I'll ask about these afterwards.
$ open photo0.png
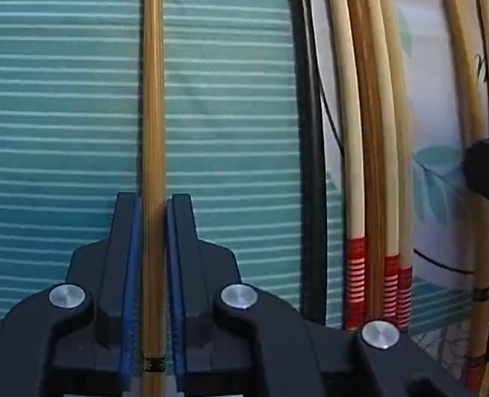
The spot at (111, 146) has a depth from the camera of 12.6 cm.
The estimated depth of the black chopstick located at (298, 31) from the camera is 13.7 cm.
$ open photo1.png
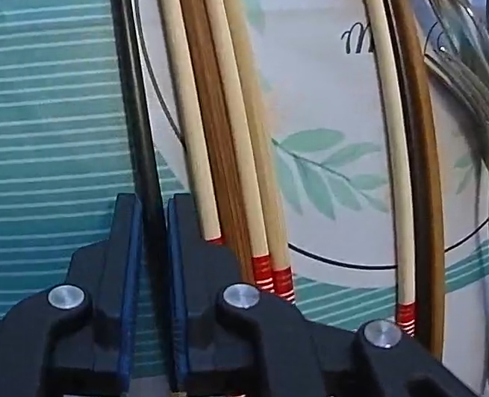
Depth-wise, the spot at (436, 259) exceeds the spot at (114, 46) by 3.6 cm.
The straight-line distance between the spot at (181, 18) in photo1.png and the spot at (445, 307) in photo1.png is 14.7 cm.
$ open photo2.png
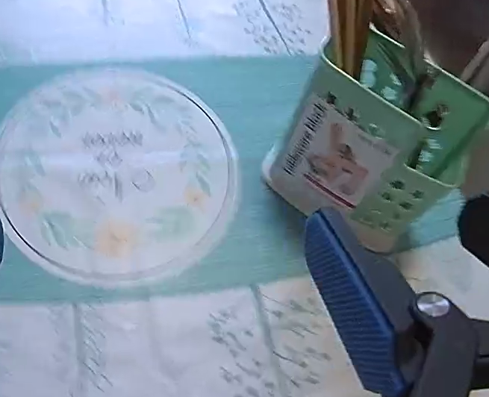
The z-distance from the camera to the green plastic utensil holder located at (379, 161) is 30.8 cm.
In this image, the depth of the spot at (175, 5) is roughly 47.7 cm.
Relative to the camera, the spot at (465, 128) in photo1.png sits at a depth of 16.5 cm.
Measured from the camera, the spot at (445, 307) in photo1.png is 17.0 cm away.
